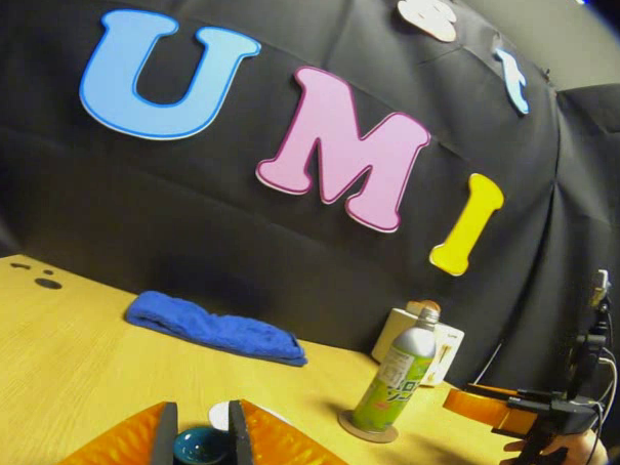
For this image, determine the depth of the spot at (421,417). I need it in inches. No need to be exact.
19 inches
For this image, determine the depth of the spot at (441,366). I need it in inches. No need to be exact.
28 inches
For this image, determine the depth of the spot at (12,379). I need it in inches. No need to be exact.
7 inches
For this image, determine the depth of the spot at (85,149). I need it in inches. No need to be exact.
21 inches
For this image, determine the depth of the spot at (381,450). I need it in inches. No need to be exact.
13 inches
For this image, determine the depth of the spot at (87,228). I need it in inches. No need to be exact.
23 inches
